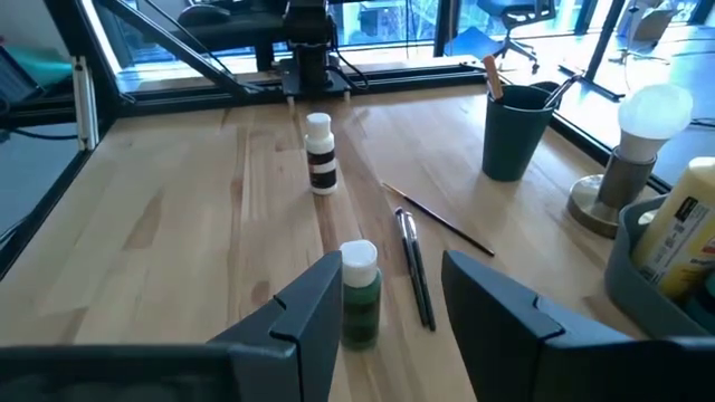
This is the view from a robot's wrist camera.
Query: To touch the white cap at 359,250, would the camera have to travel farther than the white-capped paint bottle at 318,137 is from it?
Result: no
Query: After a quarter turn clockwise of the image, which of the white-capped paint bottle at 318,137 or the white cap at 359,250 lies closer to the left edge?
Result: the white cap
